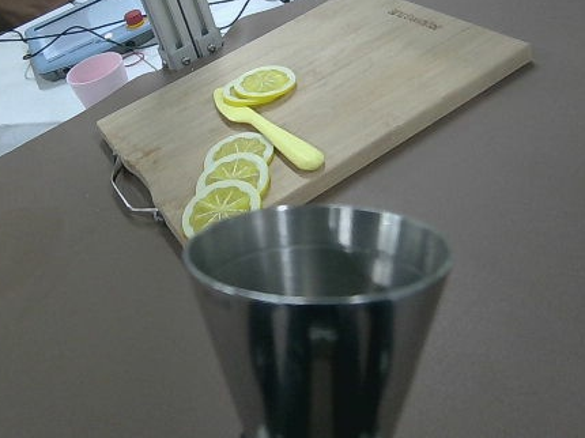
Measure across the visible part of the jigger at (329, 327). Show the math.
Physical size ≈ 3.8 cm
Endpoints: (207, 327), (429, 327)
Size in the image = 429 − 207 = 222 px
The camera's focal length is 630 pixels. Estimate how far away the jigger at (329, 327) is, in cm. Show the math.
Distance = focal length × physical size / size in the image = 630 × 3.8 / 222 = 10.8 cm
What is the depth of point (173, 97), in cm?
61.8
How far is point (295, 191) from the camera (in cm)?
46.0
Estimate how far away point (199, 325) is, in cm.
40.5
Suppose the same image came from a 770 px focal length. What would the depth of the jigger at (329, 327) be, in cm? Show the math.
Distance = focal length × physical size / size in the image = 770 × 3.8 / 222 = 13.2 cm
